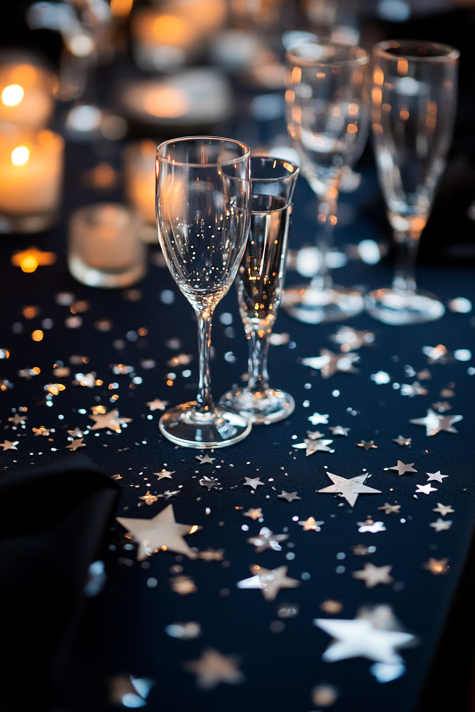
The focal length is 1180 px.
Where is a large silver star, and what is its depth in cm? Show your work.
Pixel: (362, 641)
Opposite edges: (315, 624), (412, 639)
Size in pixels = sqrt((412 - 315)^2 + (639 - 624)^2) = 98 px
Actual size ≈ 4.9 cm
Depth = focal length * actual size / size in pixels = 1180 * 4.9 / 98 = 59.0 cm
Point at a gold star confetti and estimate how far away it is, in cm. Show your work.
Pixel: (159, 533)
Opposite edges: (119, 523), (196, 530)
Size in pixels = sqrt((196 - 119)^2 + (530 - 523)^2) = 77 px
Actual size ≈ 4.3 cm
Depth = focal length * actual size / size in pixels = 1180 * 4.3 / 77 = 65.9 cm
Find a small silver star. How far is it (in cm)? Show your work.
Pixel: (437, 422)
Opposite edges: (410, 421), (462, 419)
Size in pixels = sqrt((462 - 410)^2 + (421 - 419)^2) = 52 px
Actual size ≈ 3.3 cm
Depth = focal length * actual size / size in pixels = 1180 * 3.3 / 52 = 74.9 cm
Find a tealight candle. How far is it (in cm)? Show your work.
Pixel: (105, 246)
Opposite edges: (93, 205), (118, 286)
Size in pixels = sqrt((118 - 93)^2 + (286 - 205)^2) = 85 px
Actual size ≈ 6.8 cm
Depth = focal length * actual size / size in pixels = 1180 * 6.8 / 85 = 94.4 cm
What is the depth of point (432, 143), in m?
0.895
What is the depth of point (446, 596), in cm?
61.3
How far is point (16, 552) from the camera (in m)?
0.610
